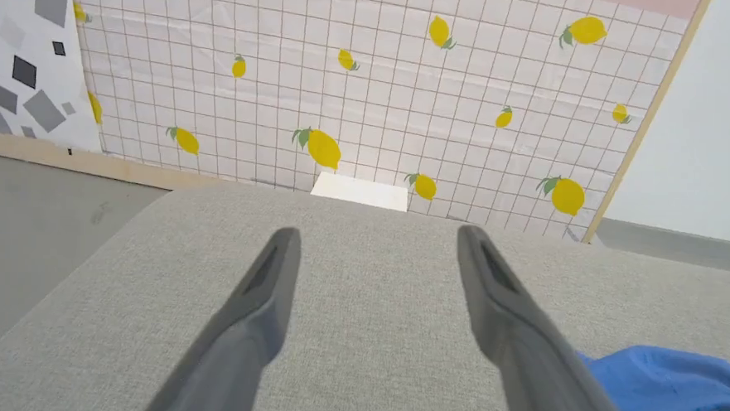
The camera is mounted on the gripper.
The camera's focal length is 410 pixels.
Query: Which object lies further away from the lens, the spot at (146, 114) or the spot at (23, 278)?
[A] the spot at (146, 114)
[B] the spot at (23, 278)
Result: [A]
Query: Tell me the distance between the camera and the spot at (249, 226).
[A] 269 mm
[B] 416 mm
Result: [B]
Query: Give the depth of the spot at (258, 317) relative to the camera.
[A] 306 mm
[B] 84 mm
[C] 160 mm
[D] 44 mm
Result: [B]
